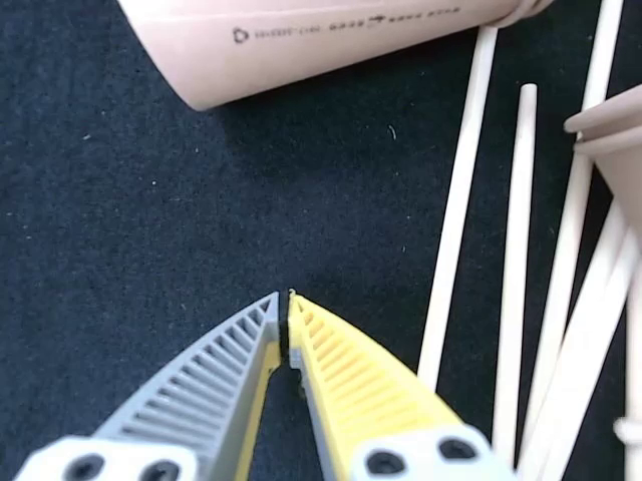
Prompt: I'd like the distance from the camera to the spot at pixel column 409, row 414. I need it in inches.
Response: 3.1 in

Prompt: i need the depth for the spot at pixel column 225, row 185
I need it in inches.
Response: 5.4 in

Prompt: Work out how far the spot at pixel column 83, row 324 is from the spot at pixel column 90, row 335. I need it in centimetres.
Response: 0.4 cm

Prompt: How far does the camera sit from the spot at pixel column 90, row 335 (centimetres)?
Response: 13.3 cm

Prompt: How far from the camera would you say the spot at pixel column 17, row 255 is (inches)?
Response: 5.3 in

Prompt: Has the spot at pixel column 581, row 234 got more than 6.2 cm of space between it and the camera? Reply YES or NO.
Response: YES

